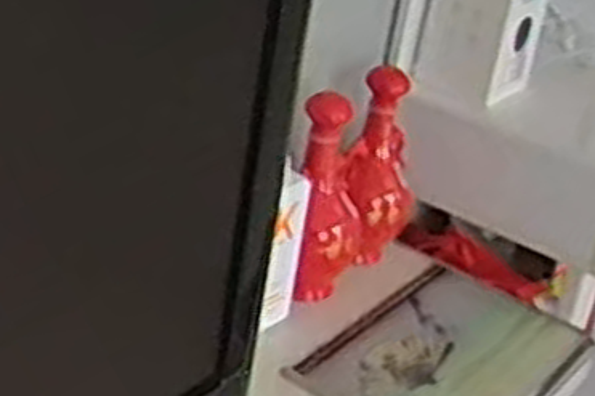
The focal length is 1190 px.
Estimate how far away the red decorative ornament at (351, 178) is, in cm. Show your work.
Opposite edges: (333, 91), (321, 300)
True span ~ 22.5 cm
Span in the image = sqrt((333 - 321)**2 + (300 - 91)**2) = 209 px
Depth = focal length * true span / span in the image = 1190 * 22.5 / 209 = 128.1 cm
